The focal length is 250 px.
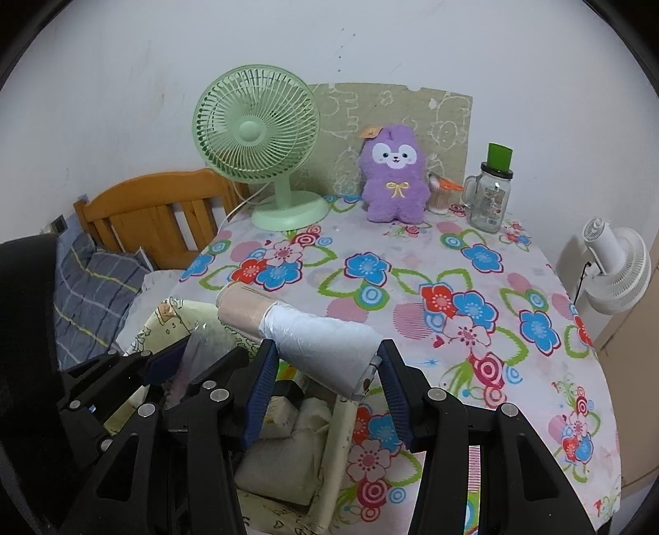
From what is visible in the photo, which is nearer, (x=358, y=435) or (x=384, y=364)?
(x=384, y=364)

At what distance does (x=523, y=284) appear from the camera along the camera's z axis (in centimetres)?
33.7

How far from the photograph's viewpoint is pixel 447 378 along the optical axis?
24.0 centimetres

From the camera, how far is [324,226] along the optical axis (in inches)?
19.74

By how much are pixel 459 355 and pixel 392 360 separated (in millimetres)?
213

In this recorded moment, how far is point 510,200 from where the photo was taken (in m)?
0.528

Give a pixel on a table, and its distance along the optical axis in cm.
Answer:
(515, 296), 31.9 cm

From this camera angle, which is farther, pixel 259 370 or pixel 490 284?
pixel 490 284

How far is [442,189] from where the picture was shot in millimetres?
483

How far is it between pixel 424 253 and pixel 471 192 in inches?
8.32

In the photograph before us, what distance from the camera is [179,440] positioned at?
0.062m

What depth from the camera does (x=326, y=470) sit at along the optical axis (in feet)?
0.366

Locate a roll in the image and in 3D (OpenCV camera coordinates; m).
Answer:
(325, 342), at (-0.001, 0.027, 0.110)

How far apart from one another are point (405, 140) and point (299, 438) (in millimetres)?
544

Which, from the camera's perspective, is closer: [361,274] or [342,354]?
[342,354]

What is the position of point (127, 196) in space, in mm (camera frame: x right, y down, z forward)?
(-709, -302, 657)

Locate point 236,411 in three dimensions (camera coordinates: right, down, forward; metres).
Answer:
(-0.030, 0.043, 0.072)

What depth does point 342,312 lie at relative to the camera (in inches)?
12.85

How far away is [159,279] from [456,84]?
34.17 inches
